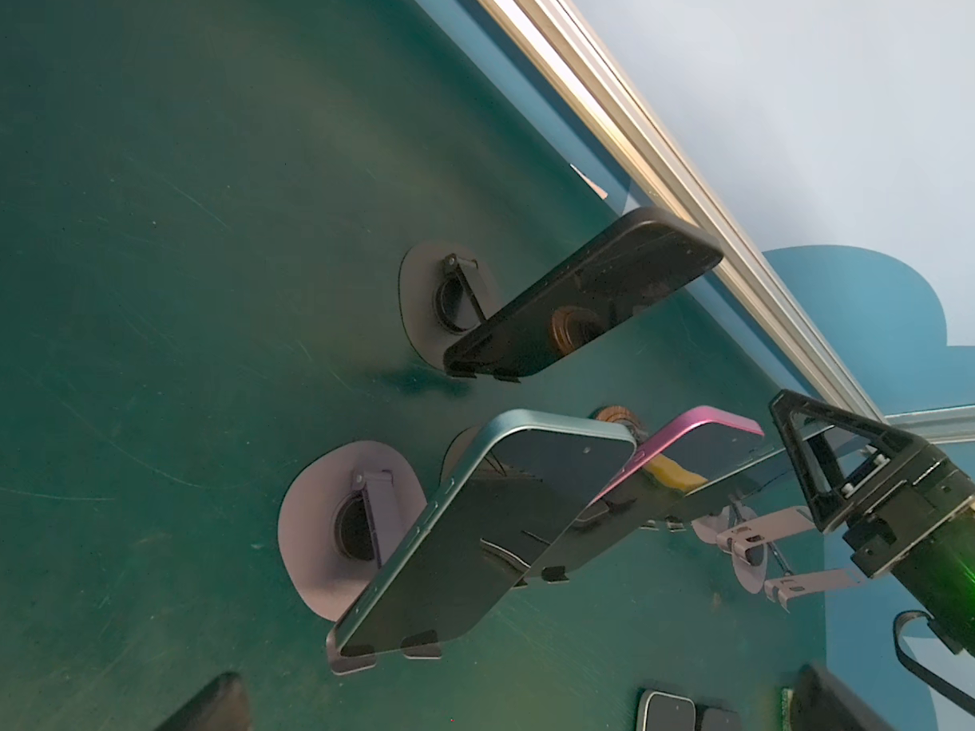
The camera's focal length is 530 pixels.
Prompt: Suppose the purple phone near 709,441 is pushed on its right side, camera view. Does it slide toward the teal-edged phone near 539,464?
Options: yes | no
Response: yes

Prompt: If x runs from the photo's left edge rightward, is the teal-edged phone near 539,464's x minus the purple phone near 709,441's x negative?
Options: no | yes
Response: yes

